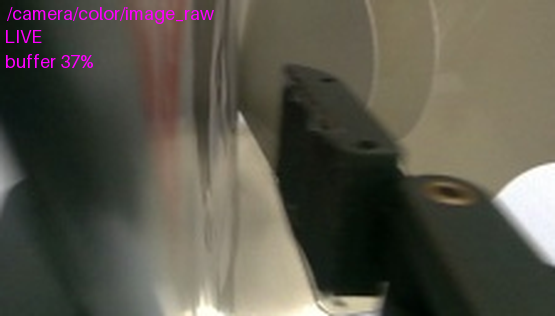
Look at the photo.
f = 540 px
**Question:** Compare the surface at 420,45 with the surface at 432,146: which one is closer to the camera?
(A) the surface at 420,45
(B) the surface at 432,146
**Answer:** A

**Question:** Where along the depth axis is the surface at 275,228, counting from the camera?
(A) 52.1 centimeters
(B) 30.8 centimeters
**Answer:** B

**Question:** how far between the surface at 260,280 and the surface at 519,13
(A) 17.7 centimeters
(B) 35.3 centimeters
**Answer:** A

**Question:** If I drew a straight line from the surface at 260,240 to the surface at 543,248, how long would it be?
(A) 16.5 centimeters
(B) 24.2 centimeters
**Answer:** A

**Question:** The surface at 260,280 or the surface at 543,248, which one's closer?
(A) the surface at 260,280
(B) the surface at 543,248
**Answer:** A

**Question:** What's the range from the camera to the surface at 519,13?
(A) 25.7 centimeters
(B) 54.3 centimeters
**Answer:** A

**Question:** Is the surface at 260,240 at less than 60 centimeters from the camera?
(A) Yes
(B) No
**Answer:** A

